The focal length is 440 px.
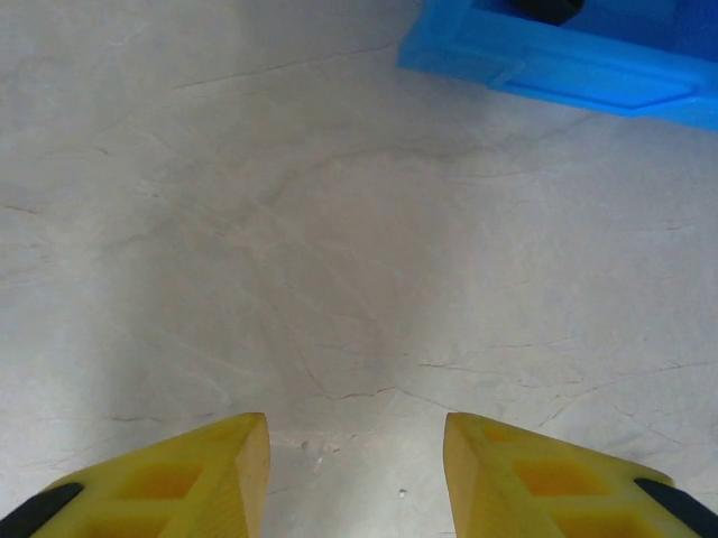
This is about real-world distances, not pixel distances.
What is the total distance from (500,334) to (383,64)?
0.15 metres

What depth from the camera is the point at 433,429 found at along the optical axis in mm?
232

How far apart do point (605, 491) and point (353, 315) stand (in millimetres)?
160

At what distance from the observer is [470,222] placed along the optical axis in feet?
0.72

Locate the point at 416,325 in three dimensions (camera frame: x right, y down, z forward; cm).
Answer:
(3.2, 2.8, 22.2)

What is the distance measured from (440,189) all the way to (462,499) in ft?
0.52

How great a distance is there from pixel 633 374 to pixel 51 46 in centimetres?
32.8

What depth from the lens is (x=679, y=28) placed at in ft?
0.71

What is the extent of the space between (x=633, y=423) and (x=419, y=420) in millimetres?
129

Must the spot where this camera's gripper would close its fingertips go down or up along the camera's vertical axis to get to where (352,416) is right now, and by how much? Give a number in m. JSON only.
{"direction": "down", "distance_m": 0.039}

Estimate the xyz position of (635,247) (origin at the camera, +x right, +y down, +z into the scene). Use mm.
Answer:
(152, -13, 235)

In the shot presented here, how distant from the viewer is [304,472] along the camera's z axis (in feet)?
0.74

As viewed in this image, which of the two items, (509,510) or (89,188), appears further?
(89,188)

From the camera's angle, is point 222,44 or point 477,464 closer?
point 477,464

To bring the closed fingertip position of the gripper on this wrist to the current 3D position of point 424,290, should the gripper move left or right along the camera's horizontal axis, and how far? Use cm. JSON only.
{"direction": "right", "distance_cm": 3.5}

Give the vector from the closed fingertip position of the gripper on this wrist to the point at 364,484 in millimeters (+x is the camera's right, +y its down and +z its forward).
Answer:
(5, 78, 138)

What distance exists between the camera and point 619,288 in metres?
0.24

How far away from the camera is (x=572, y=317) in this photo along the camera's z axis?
23.5 centimetres

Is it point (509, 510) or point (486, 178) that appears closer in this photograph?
point (509, 510)

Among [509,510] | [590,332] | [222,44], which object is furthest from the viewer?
[590,332]

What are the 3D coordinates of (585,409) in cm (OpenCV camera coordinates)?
(13.0, 7.8, 24.5)

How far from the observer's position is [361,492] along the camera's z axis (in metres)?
0.23

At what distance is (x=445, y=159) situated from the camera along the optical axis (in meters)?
0.21

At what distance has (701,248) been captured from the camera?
9.49 inches

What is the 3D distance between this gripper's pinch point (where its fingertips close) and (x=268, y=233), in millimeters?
130

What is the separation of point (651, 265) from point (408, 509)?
0.614 ft

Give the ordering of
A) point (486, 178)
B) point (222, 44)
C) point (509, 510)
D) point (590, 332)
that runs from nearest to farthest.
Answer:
point (509, 510) < point (222, 44) < point (486, 178) < point (590, 332)
